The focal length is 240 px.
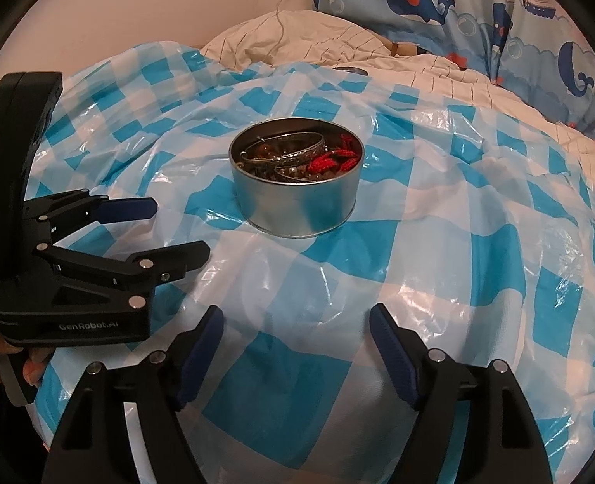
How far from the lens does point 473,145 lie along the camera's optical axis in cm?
23.8

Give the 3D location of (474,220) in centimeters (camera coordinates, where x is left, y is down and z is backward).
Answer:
(-13.0, -1.7, -13.9)

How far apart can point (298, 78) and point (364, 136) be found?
17.6cm

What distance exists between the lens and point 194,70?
0.382m

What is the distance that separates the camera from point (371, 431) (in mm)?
74

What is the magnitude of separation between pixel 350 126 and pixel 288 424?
31.3cm

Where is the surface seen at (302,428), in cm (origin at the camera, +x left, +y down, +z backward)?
(-0.2, 7.9, -7.9)

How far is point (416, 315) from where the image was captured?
0.115 m

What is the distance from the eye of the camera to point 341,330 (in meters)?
0.118

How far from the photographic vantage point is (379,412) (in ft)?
0.260

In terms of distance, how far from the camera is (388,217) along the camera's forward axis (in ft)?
0.536

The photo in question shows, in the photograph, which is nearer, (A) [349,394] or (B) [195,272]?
(A) [349,394]

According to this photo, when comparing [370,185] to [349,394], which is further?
[370,185]

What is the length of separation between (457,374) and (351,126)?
295mm

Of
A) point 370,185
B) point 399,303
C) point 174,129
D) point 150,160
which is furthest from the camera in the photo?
point 174,129

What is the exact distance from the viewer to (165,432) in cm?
3.9

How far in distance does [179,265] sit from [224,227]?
0.062 meters

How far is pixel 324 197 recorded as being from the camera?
145mm

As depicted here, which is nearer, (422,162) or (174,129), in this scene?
(422,162)

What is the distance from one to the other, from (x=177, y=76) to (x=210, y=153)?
33.2 centimetres

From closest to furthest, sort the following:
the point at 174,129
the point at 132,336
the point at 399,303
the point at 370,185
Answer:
1. the point at 132,336
2. the point at 399,303
3. the point at 370,185
4. the point at 174,129

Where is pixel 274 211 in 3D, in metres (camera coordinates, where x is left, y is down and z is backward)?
(0.015, -0.020, -0.155)

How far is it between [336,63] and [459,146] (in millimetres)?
560
